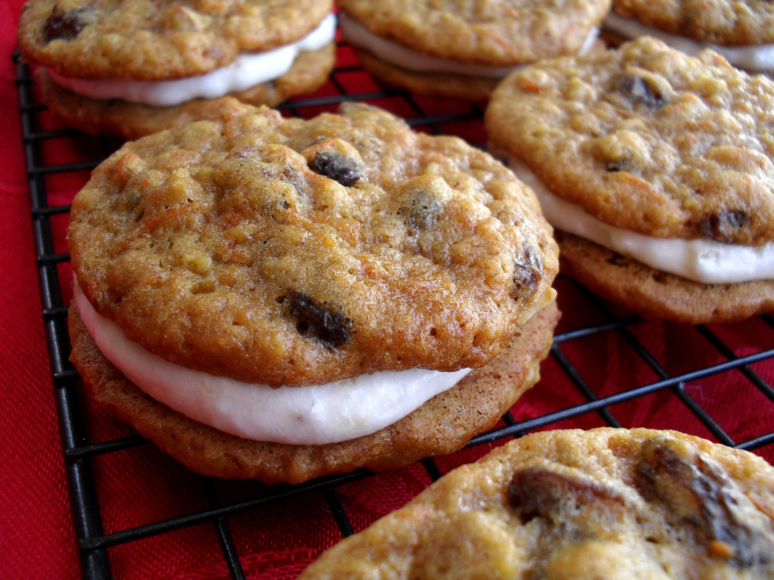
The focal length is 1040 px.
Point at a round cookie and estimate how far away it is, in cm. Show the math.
Location: (331, 457)
Endpoints: (103, 403), (536, 379)
Apparent size = sqrt((536 - 103)^2 + (403 - 379)^2) = 434 px
Actual size: about 6.5 cm
Depth = focal length * actual size / apparent size = 1040 * 6.5 / 434 = 15.6 cm
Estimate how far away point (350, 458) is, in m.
0.152
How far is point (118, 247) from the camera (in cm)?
15.4
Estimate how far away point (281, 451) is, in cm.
15.1
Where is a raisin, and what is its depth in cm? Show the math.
Location: (556, 491)
Endpoints: (509, 491), (624, 499)
Apparent size = sqrt((624 - 509)^2 + (499 - 491)^2) = 115 px
Actual size: about 1.4 cm
Depth = focal length * actual size / apparent size = 1040 * 1.4 / 115 = 12.7 cm
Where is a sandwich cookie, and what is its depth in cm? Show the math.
Location: (308, 292)
Endpoints: (76, 285), (552, 296)
Apparent size = sqrt((552 - 76)^2 + (296 - 285)^2) = 476 px
Actual size: about 7.0 cm
Depth = focal length * actual size / apparent size = 1040 * 7.0 / 476 = 15.3 cm
